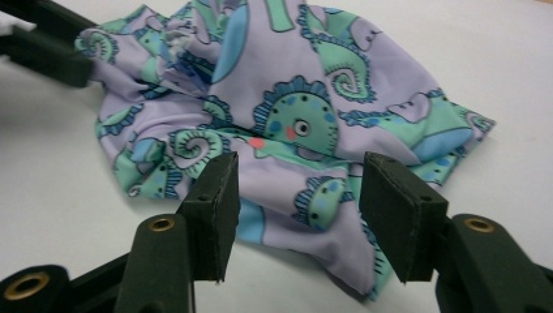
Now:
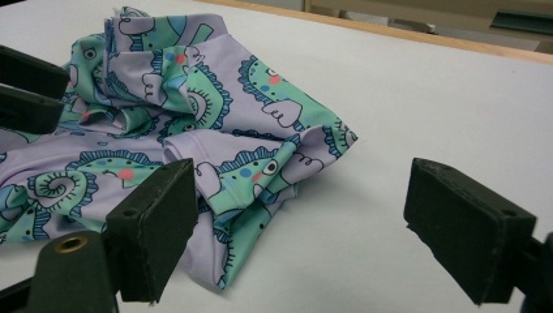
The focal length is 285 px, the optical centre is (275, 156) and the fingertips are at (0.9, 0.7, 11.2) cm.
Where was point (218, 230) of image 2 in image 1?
[365, 226]
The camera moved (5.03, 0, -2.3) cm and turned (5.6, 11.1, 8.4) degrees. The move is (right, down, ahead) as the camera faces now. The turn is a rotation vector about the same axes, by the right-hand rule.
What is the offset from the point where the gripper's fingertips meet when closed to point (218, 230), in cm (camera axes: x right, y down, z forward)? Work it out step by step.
Match in image 1: (365, 226)
Lens distortion: small
Without the rotation = (365, 226) rotated by (-5.6, -11.1, -8.4) degrees = (320, 243)
Parallax in x = 320 − 218 = 102 px
Pixels from centre = 320 − 275 = 45 px
Depth = (focal length × move right − pixels from centre × move ahead) ÷ parallax = (285 × 5.03 − 45 × (-2.3)) ÷ 102 = (1433.55 − (-103.5)) ÷ 102 = 1537.05 ÷ 102 = 15.1 cm
Right of the camera = (x − centre x) × depth ÷ focal length = (218 − 275) × 15.1 ÷ 285 = -3.0 cm
Down from the camera = (y − centre y) × depth ÷ focal length = (230 − 156) × 15.1 ÷ 285 = 3.9 cm
Offset = (right, down, depth) − fingertips = (-3.0, 3.9, 15.1) − (0.9, 0.7, 11.2) = (-3.9, 3.2, 3.9) cm
Between the fingers? no
